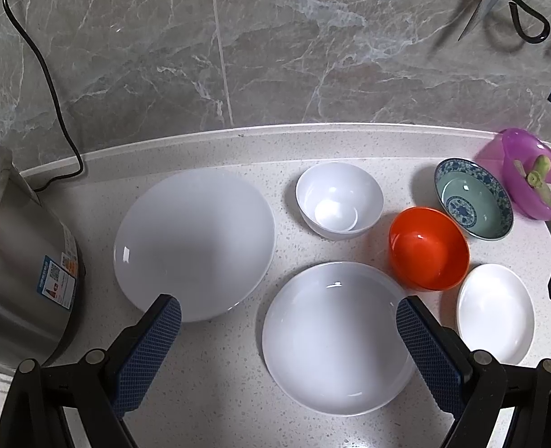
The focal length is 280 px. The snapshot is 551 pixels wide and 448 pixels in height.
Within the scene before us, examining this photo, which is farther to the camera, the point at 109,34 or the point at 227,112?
the point at 227,112

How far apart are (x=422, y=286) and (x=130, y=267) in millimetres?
361

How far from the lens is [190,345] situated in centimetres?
27.4

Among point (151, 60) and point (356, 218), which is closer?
point (151, 60)

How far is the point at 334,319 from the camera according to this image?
11.29 inches

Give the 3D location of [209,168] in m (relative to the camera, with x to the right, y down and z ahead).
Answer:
(-0.103, -0.085, 0.415)

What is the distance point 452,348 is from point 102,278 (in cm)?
38.2

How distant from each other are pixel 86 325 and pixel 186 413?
17.2 cm

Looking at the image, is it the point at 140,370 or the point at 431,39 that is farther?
the point at 431,39

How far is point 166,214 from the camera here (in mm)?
370

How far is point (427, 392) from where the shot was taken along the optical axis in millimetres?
230

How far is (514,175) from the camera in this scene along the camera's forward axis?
1.071 feet

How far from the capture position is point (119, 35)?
0.233 m

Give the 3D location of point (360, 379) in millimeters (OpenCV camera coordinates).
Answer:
(87, 162, 248)

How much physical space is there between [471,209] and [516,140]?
21.1 centimetres

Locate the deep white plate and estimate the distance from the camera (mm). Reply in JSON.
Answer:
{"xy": [335, 338], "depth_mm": 275}

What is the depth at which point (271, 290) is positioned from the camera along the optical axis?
1.016 ft

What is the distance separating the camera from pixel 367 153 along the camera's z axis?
414 millimetres
